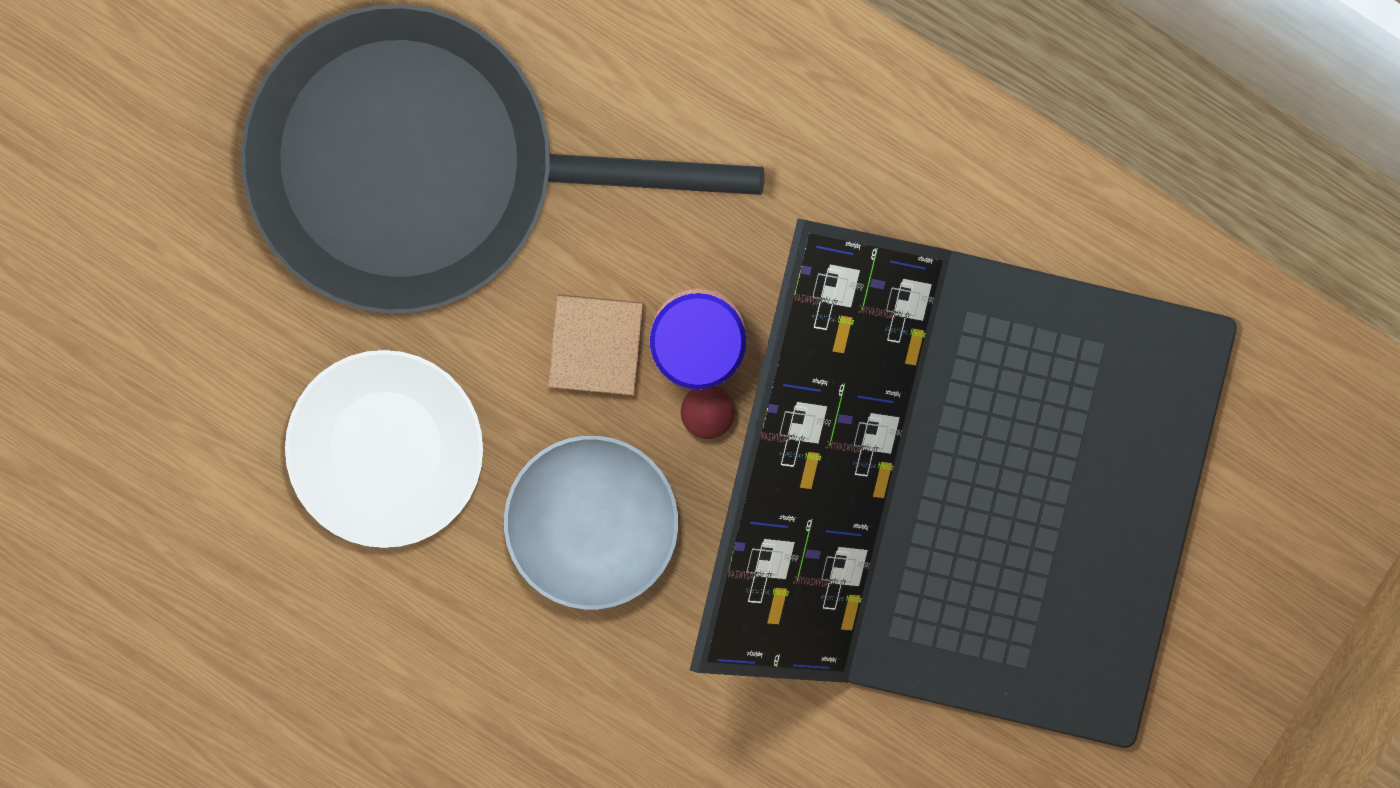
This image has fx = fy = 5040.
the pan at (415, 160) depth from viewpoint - 4.0 m.
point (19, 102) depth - 4.0 m.
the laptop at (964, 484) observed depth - 4.0 m.
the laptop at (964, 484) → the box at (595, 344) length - 0.3 m.
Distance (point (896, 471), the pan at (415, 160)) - 0.4 m.
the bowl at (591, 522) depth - 4.0 m.
